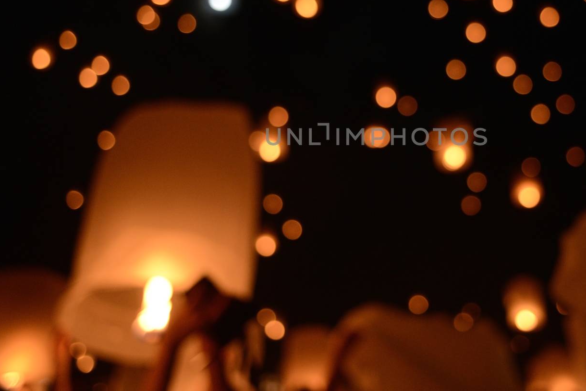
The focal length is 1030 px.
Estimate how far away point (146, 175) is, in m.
3.652
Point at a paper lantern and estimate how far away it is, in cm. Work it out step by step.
Pixel: (162, 224)
Endpoints: (95, 351), (226, 104)
Size in the image = √((226 − 95)² + (351 − 104)²) = 280 px
Actual size ≈ 100.0 cm
Distance from the camera = focal length × actual size ÷ size in the image = 1030 × 100.0 ÷ 280 = 367.9 cm
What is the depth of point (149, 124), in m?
3.778
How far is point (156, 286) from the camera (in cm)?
358.2
